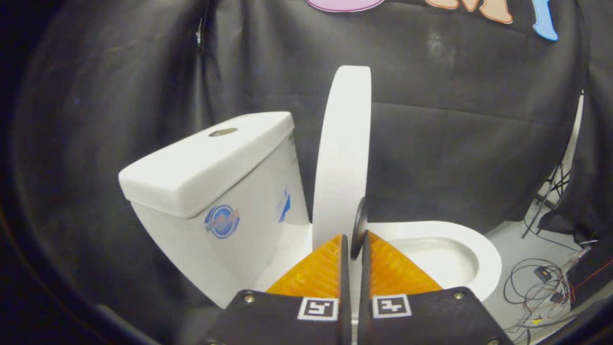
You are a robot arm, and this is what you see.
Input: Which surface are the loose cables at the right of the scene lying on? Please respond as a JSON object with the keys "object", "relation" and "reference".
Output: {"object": "cables", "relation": "on", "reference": "floor"}
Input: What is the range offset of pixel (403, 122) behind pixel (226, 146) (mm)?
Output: 402 mm
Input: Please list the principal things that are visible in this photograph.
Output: A white toilet with a raised lid, a gripper with orange fingers, a dark cloth backdrop, colourful letter shapes and some cables are visible.
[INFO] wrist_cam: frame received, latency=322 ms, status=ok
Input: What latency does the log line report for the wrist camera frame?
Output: The reported latency is 322 ms.
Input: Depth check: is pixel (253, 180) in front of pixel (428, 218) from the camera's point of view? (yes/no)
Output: yes
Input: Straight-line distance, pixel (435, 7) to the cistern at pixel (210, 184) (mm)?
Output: 818 mm
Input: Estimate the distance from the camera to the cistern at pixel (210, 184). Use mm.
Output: 212 mm
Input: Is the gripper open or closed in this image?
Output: Closed or nearly closed
